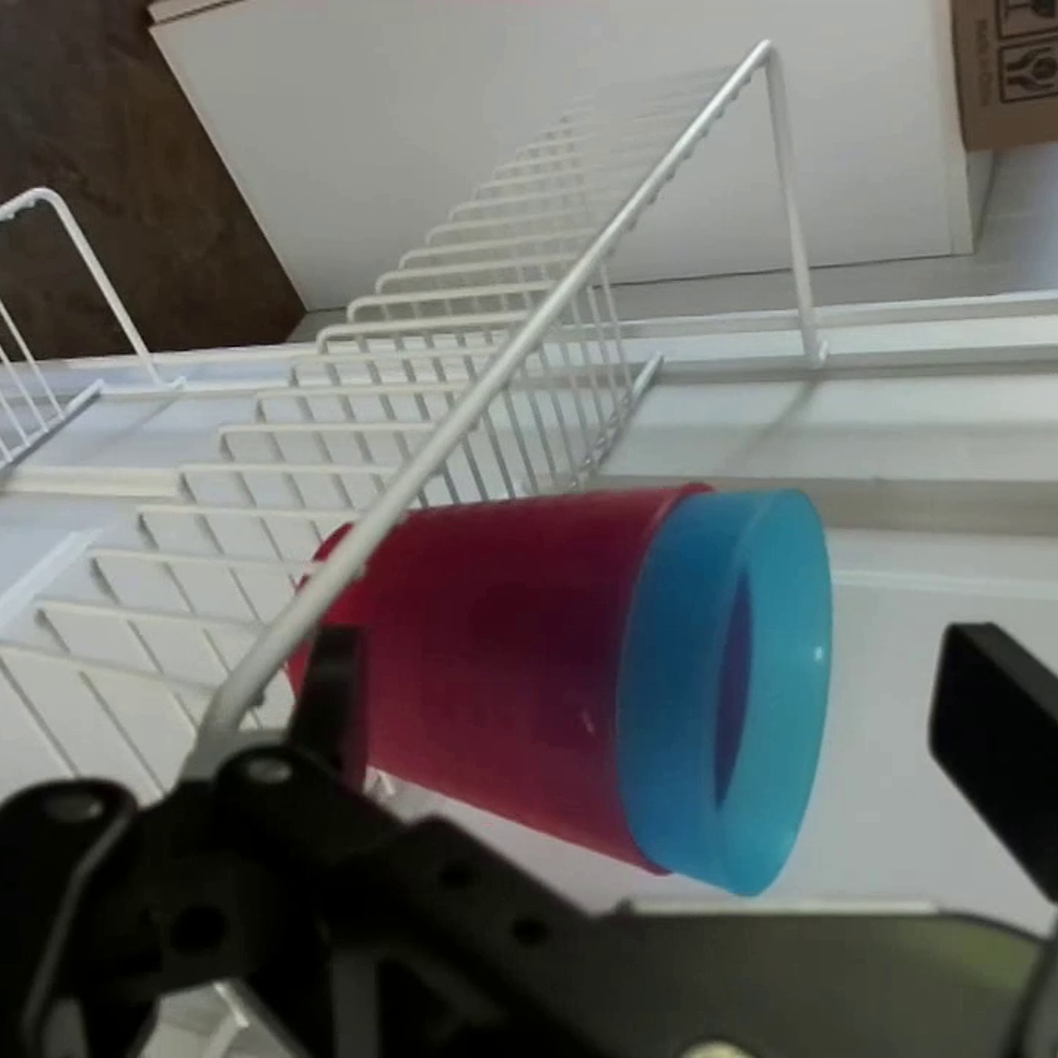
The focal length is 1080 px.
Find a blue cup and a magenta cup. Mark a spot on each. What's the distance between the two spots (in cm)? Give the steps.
Blue cup: pixel (675, 706), depth ≈ 17.8 cm
Magenta cup: pixel (497, 663), depth ≈ 19.6 cm
Difference in the image plane ≈ 2.9 cm
Depth difference = 19.6 - 17.8 = 1.8 cm
Straight-line distance = sqrt(difference in the image plane^2 + depth difference^2) = sqrt(2.9^2 + 1.8^2) = 3.4 cm
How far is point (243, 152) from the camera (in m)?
1.14
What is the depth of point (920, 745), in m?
0.25
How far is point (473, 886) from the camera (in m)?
0.09
